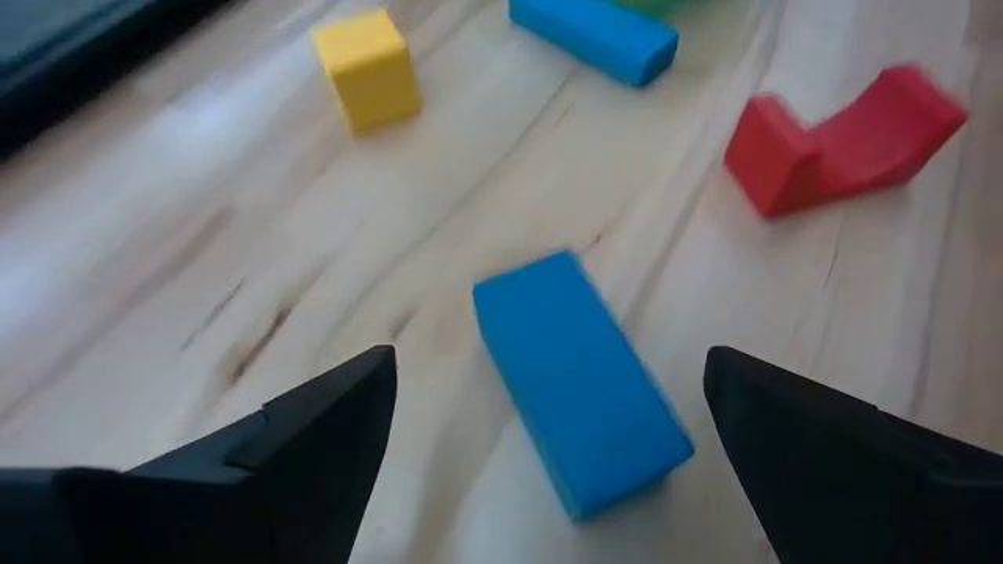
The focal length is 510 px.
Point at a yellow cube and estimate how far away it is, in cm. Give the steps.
Location: (361, 44)
Opposite edges: (332, 82), (409, 56)
Size in pixels = sqrt((409 - 332)^2 + (82 - 56)^2) = 81 px
Real size: about 2.9 cm
Depth = focal length * real size / size in pixels = 510 * 2.9 / 81 = 18.3 cm
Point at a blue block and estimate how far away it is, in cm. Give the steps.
Location: (607, 436)
Opposite edges: (524, 267), (636, 491)
Size in pixels = sqrt((636 - 524)^2 + (491 - 267)^2) = 250 px
Real size: about 6.0 cm
Depth = focal length * real size / size in pixels = 510 * 6.0 / 250 = 12.2 cm
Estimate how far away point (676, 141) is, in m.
0.20
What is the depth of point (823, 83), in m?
0.21
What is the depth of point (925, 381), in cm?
14.5
